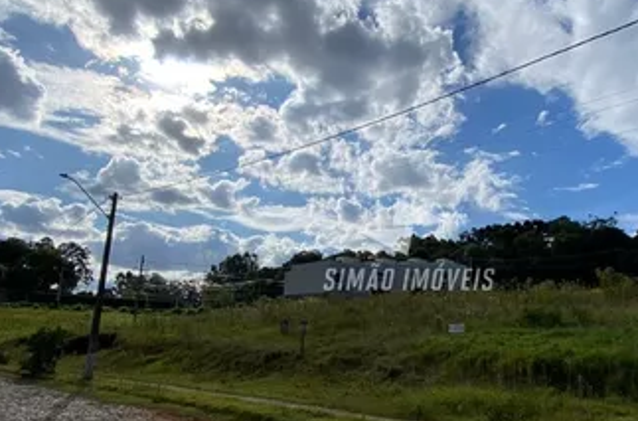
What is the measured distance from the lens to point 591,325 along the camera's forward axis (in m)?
18.5

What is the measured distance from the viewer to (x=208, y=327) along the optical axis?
34.6 metres

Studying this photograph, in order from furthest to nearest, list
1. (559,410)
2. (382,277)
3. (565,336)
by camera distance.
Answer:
(382,277) → (565,336) → (559,410)

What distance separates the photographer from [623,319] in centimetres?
1841

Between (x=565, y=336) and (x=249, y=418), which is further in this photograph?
(x=565, y=336)

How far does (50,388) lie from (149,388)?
4120 millimetres

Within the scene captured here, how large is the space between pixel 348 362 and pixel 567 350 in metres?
7.95

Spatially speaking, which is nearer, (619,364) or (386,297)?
(619,364)

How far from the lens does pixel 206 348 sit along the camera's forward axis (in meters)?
28.2

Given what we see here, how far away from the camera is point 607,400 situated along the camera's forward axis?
13063 millimetres

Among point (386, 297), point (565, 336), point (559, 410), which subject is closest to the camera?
point (559, 410)

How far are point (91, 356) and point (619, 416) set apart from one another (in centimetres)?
2024

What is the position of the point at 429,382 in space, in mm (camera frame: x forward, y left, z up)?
(17281, -3206, -4982)

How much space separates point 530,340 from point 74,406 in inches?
507

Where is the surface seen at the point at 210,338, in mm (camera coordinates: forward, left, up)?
(29793, 4971, -6123)

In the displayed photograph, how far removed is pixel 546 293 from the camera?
24701 mm

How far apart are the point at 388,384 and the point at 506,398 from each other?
5079mm

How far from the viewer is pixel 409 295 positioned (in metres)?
32.0

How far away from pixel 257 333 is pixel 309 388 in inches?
439

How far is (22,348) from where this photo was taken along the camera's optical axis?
4039 centimetres

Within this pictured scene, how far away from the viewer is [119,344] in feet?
116

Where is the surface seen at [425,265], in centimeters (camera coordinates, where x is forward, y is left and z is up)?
(7647, -1357, -708)
